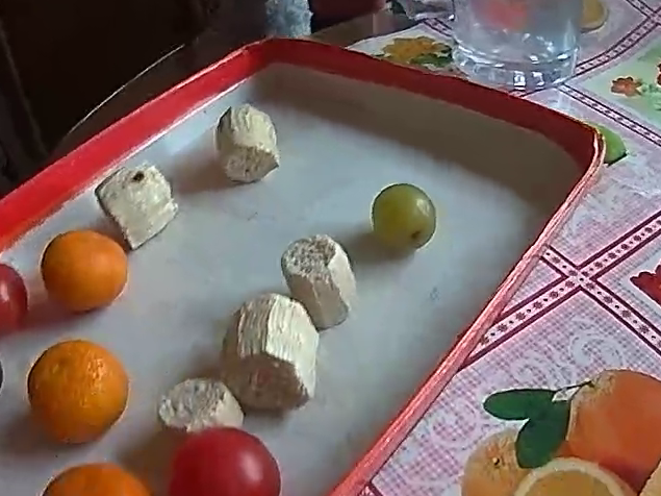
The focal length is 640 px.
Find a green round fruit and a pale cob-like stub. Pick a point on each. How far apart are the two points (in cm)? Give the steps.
Green round fruit: pixel (404, 216), depth ≈ 24.4 cm
Pale cob-like stub: pixel (316, 268), depth ≈ 21.7 cm
Gap in the image plane ≈ 4.0 cm
Depth gap = 24.4 - 21.7 = 2.7 cm
Distance = sqrt(gap in the image plane^2 + depth gap^2) = sqrt(4.0^2 + 2.7^2) = 4.8 cm
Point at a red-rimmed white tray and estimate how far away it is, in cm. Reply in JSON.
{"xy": [502, 164], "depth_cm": 28.6}
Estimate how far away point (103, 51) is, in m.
1.105
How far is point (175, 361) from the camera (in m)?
0.230
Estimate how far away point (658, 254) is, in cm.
24.7
